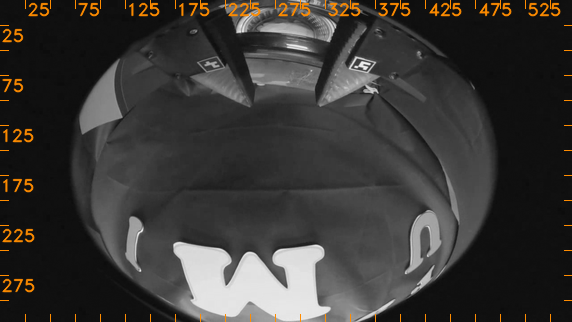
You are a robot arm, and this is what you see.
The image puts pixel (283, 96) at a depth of 30 inches.
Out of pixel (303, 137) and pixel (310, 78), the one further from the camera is pixel (303, 137).
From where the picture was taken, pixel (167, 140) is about 18 inches away.
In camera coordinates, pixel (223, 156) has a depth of 17 inches.
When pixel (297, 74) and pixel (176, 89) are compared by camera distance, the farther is pixel (176, 89).
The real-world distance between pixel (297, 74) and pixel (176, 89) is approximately 35 inches.
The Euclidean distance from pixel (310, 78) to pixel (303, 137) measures 12 inches.
